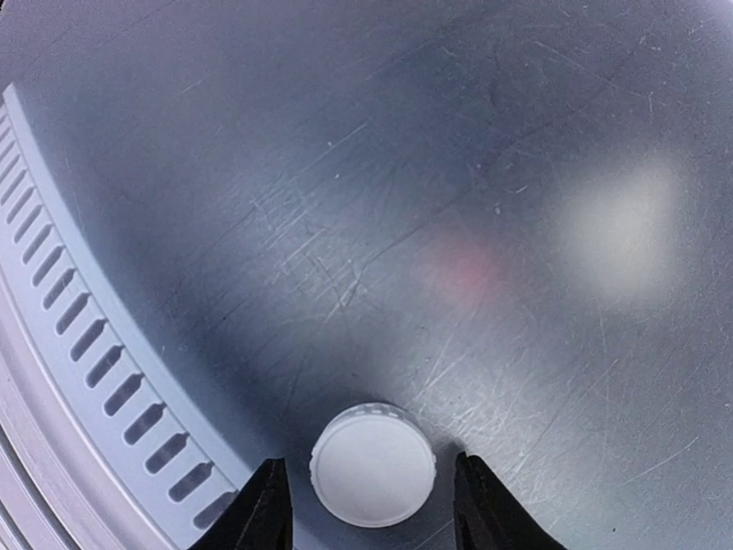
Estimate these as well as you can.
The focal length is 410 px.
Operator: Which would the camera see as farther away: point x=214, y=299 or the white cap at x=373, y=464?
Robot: Point x=214, y=299
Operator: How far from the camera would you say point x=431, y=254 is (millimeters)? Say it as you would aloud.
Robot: One hundred seven millimetres
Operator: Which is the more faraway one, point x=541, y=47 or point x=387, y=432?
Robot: Point x=541, y=47
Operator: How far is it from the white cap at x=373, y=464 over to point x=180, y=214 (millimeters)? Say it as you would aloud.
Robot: Eighty-seven millimetres
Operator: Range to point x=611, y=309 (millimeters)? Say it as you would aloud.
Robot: One hundred four millimetres
